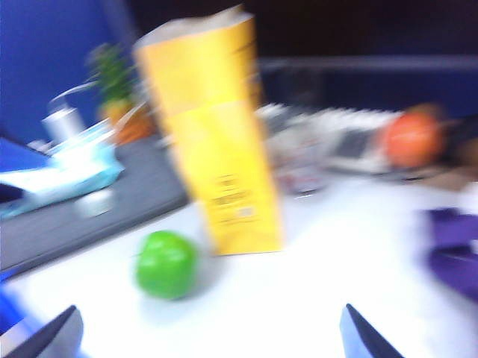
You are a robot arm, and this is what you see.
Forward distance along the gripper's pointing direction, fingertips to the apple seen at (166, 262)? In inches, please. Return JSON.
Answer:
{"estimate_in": 8.3}
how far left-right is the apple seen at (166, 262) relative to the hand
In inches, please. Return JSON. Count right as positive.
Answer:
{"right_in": -3.2}
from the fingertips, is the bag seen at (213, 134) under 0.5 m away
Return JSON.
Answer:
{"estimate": true}
